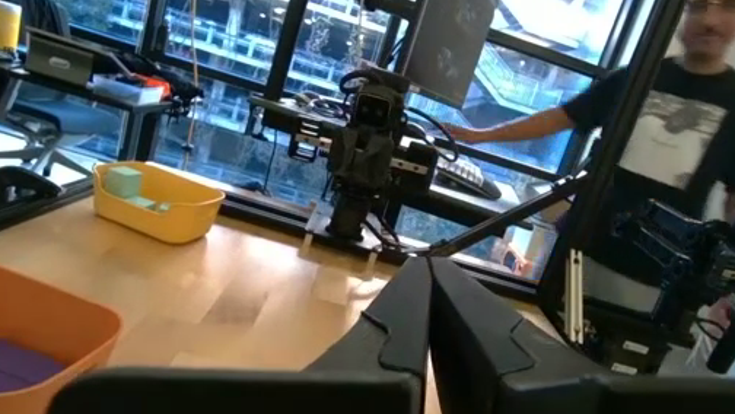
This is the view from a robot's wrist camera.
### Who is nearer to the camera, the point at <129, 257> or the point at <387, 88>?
It looks like the point at <129, 257> is nearer.

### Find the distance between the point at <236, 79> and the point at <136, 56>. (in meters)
approx 1.17 m

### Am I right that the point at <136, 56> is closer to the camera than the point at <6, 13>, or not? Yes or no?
No.

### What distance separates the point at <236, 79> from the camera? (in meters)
Close to 3.39 m.

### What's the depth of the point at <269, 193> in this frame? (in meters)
Estimated at 3.23 m.

